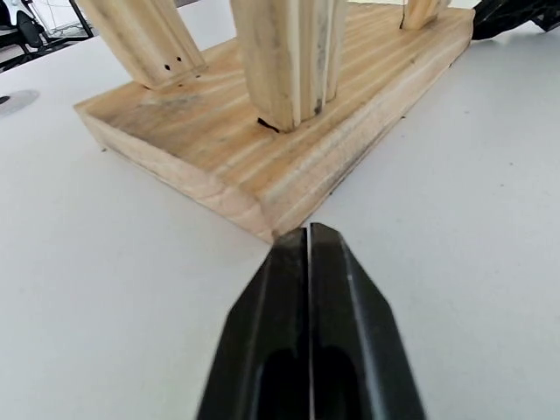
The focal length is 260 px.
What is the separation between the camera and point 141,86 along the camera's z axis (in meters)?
0.186

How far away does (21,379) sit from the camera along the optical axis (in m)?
0.085

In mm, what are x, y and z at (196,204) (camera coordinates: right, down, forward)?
(-49, -10, 135)

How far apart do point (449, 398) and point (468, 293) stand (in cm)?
3.6

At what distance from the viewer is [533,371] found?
7.6 centimetres

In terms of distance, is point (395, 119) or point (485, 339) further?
point (395, 119)

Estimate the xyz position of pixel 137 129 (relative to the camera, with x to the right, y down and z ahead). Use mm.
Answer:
(-83, -50, 142)

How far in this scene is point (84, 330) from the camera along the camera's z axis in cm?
9.5

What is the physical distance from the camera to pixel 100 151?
6.92 inches

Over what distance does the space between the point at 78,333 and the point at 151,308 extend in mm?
26

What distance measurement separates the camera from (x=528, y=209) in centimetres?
11.7

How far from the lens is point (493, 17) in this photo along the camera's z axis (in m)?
0.225

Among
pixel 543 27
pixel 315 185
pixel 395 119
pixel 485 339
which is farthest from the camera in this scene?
pixel 543 27

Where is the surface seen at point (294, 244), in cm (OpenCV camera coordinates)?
(0.1, 0.6, 7.9)

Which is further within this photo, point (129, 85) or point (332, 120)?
point (129, 85)

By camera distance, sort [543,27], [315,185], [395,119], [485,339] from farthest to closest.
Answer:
[543,27] > [395,119] > [315,185] > [485,339]

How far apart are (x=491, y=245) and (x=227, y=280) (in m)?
0.106

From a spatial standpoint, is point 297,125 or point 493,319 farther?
point 297,125

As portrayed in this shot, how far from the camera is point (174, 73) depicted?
0.185 metres

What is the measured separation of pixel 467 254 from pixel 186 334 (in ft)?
0.359

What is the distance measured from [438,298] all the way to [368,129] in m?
0.091

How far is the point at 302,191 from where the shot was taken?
11.1cm
